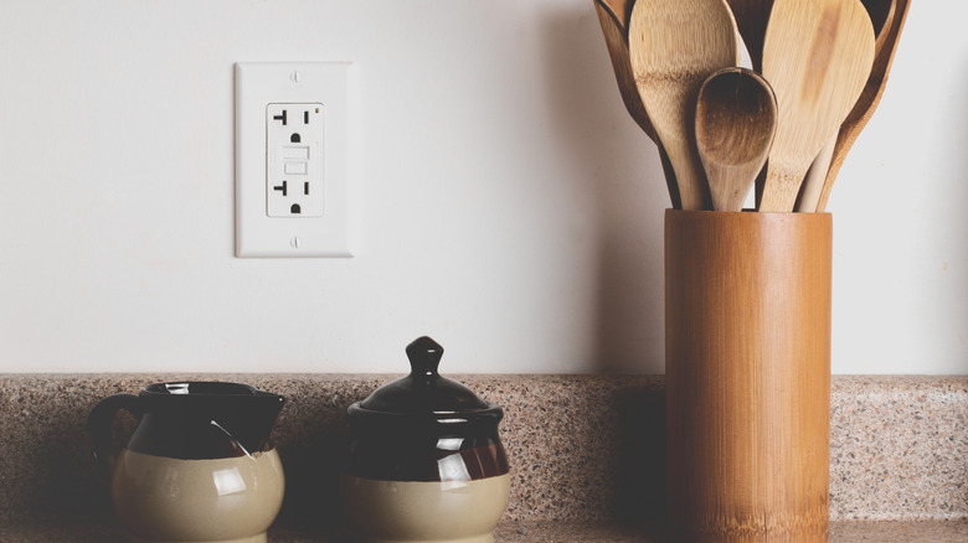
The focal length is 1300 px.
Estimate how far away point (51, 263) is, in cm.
80.1
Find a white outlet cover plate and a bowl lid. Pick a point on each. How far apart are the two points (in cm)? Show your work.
White outlet cover plate: pixel (253, 159), depth ≈ 79.8 cm
Bowl lid: pixel (426, 393), depth ≈ 69.5 cm
Gap across the image ≈ 17.4 cm
Depth gap = 79.8 − 69.5 = 10.3 cm
Total distance = √(gap across the image² + depth gap²) = √(17.4² + 10.3²) = 20.2 cm
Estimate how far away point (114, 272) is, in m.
0.80
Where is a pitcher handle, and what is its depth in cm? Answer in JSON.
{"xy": [104, 428], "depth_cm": 71.8}
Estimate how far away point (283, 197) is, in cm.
80.0
